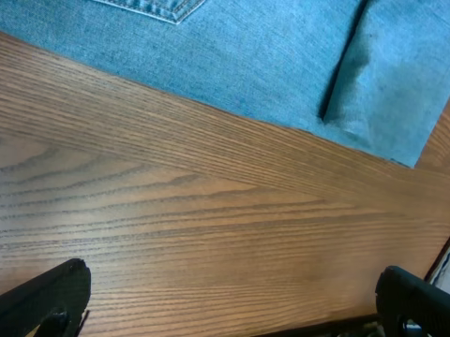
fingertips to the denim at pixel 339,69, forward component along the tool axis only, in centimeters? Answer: Approximately 23.8 cm.
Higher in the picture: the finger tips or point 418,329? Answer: The finger tips are higher in the picture.
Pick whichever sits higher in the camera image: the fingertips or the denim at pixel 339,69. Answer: The denim at pixel 339,69 is higher in the camera image.
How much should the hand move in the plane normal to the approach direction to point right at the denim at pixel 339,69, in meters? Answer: Go 0.102 m right and 0.030 m up.
